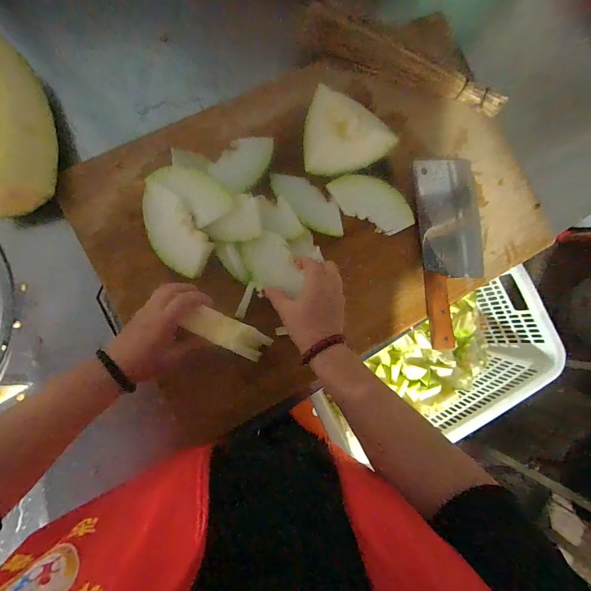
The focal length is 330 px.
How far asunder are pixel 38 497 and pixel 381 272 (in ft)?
1.896

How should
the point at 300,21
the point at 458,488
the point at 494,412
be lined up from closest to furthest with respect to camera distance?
the point at 458,488, the point at 300,21, the point at 494,412

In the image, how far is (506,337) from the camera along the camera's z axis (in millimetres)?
825

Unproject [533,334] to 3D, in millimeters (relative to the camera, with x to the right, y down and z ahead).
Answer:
(560, 91, 764)

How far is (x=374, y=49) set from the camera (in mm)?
503

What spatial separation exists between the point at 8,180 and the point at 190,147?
9.18 inches

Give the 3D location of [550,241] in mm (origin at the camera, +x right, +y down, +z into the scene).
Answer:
(431, -91, 550)

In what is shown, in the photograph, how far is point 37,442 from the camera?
1.034ft

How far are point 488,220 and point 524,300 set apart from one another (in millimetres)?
348

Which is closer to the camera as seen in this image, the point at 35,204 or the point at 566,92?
the point at 35,204

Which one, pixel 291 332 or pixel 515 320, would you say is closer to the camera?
pixel 291 332

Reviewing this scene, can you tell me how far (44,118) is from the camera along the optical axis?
1.429 feet

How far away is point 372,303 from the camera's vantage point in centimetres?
49.7

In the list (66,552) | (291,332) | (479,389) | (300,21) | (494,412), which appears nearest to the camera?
(66,552)

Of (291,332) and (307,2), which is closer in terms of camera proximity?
(291,332)

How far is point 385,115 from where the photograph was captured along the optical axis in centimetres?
52.3

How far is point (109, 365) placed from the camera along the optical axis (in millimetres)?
364

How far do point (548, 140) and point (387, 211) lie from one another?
0.596 metres

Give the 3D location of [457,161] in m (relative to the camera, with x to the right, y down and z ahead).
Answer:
(0.261, -0.216, 0.525)

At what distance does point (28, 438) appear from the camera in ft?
1.014

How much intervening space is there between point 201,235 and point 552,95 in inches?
35.22

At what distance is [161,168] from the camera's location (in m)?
0.451

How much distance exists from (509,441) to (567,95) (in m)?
1.027
